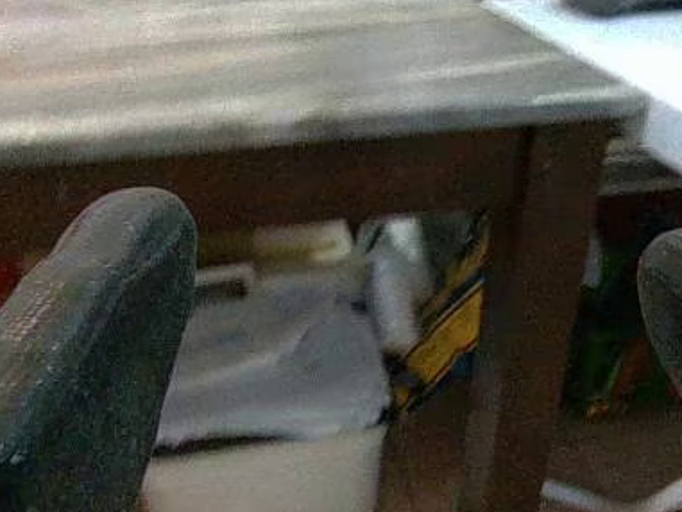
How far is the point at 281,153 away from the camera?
46.5cm

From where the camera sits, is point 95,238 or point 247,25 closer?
point 95,238

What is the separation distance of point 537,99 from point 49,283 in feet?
1.449

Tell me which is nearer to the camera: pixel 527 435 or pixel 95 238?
pixel 95 238

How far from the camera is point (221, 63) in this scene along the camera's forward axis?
0.533 meters

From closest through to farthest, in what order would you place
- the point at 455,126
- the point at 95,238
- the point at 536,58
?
the point at 95,238, the point at 455,126, the point at 536,58

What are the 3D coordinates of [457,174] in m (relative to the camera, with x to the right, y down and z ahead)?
(0.083, -0.058, 0.510)

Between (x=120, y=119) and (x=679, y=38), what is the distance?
48.5 cm

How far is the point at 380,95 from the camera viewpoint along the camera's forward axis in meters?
0.474

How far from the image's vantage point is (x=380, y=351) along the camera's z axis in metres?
1.055

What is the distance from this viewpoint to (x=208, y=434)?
2.857 feet

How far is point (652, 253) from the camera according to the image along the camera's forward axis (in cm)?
10.2

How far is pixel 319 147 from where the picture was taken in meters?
0.468

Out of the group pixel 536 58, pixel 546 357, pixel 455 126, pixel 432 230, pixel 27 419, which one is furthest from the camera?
pixel 432 230

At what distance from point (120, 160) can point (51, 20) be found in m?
0.279

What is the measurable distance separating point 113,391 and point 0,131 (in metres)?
0.393

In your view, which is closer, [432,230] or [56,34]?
[56,34]

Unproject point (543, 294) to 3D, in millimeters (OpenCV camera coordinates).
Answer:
(165, 31, 588)

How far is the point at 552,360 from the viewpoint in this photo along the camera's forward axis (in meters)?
0.634

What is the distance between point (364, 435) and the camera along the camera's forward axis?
0.919 m

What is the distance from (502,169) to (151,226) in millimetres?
452

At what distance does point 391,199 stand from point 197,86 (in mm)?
152

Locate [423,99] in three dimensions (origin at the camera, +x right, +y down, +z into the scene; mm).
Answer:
(55, -103, 471)
